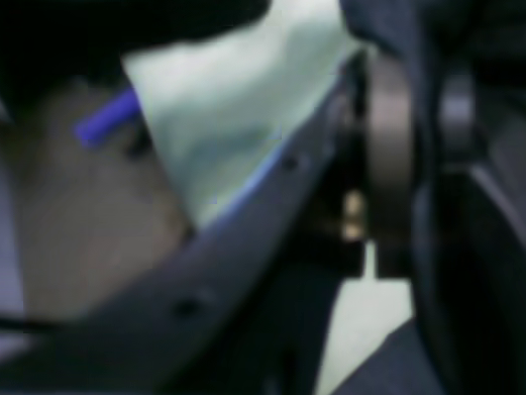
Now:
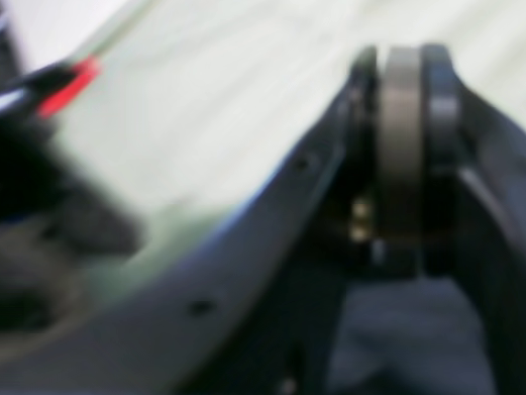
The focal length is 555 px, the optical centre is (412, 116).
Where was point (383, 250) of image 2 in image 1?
on the gripper
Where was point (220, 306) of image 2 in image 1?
on the gripper
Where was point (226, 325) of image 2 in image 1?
on the gripper
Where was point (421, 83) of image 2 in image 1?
on the gripper
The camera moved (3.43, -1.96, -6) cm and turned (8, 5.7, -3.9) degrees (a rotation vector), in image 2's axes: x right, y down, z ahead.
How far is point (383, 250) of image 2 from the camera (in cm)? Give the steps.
Match in image 1: it moves with the camera, so can't triangulate
Depth by eye ≈ 9.7 cm
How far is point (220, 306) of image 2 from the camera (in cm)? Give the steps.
Match in image 1: it moves with the camera, so can't triangulate
Depth by eye ≈ 5.8 cm
